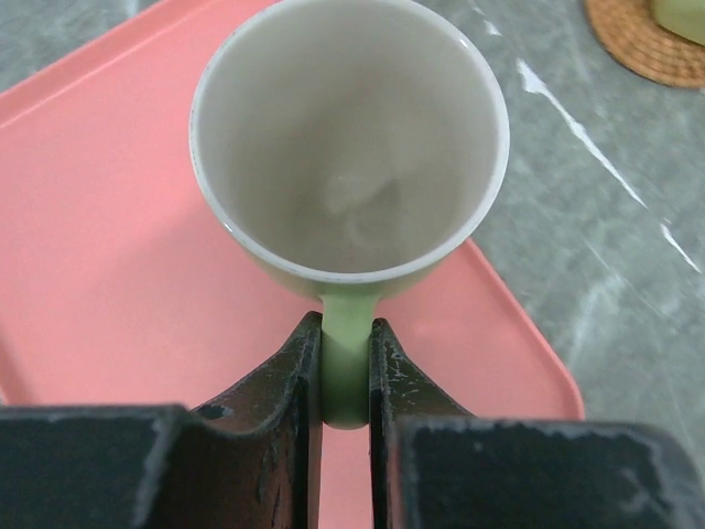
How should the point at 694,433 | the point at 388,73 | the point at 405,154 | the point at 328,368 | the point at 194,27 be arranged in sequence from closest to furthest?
the point at 328,368
the point at 388,73
the point at 405,154
the point at 694,433
the point at 194,27

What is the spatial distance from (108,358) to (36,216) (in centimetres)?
8.4

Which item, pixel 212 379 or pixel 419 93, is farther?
pixel 212 379

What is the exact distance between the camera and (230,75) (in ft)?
0.426

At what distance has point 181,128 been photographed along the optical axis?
25.3cm

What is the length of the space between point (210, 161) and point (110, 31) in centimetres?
18.8

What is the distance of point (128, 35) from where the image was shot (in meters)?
0.261

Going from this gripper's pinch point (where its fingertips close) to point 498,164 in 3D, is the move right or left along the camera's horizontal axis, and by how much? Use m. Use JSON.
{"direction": "right", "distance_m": 0.037}

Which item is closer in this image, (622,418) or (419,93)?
(419,93)

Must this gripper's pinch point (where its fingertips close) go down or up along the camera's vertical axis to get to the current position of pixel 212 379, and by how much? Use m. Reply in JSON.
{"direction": "down", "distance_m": 0.036}

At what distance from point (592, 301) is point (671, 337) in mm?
41

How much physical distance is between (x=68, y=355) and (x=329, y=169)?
16.0cm

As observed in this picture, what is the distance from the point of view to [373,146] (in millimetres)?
171

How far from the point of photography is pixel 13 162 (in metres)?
0.255

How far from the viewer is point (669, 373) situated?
0.711 feet

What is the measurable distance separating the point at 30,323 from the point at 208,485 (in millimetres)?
249

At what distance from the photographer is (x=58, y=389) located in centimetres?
22.9

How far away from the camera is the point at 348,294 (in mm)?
121

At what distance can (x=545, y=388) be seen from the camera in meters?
0.216

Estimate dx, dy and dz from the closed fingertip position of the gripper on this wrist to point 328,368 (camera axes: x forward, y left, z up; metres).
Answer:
(-0.051, 0.005, -0.003)

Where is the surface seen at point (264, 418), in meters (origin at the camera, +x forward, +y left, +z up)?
(0.071, 0.013, -0.023)

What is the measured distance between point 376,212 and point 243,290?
0.085 m

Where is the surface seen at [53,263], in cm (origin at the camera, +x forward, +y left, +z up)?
(24.2, 15.0, 0.0)

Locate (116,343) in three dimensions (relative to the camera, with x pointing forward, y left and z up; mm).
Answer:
(233, 114, -38)

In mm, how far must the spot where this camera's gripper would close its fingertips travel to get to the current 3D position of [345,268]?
39

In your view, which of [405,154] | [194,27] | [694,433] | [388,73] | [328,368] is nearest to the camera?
[328,368]

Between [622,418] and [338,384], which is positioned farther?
[622,418]
